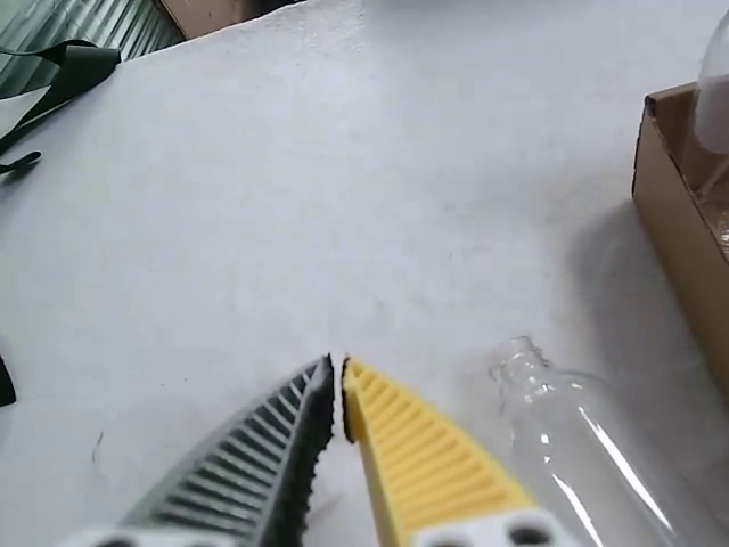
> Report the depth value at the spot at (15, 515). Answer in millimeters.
228 millimeters or so.
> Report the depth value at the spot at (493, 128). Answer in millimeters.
274 millimeters or so.
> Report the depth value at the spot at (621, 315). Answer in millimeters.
194 millimeters or so.
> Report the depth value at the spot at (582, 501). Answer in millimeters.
163 millimeters or so.
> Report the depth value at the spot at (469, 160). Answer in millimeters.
268 millimeters or so.
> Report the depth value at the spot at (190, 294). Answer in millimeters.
279 millimeters or so.
